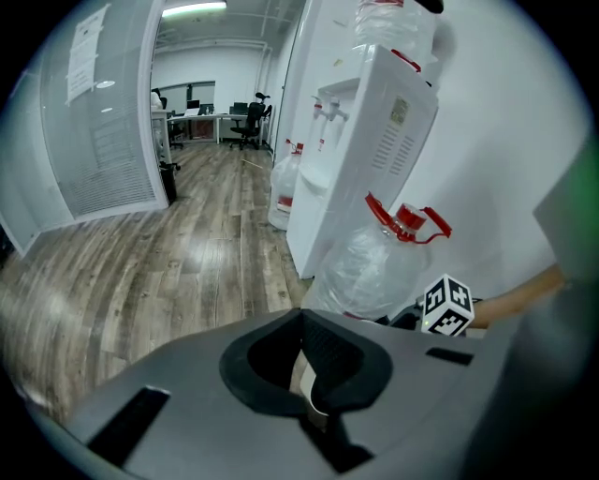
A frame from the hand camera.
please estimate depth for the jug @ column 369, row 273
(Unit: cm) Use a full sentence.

The jug @ column 369, row 273 has a depth from the camera of 25.6 cm.

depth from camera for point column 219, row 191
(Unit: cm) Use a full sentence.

The camera sees point column 219, row 191 at a depth of 116.1 cm.

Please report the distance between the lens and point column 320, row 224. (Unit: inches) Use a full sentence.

Relative to the camera, point column 320, row 224 sits at a depth of 17.4 in.

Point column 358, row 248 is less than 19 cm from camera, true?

No.

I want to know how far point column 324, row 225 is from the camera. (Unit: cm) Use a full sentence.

In this image, the depth of point column 324, row 225 is roughly 44.3 cm.

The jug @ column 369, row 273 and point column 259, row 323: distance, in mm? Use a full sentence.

A string stretched from the jug @ column 369, row 273 to point column 259, row 323 would measure 238 mm.

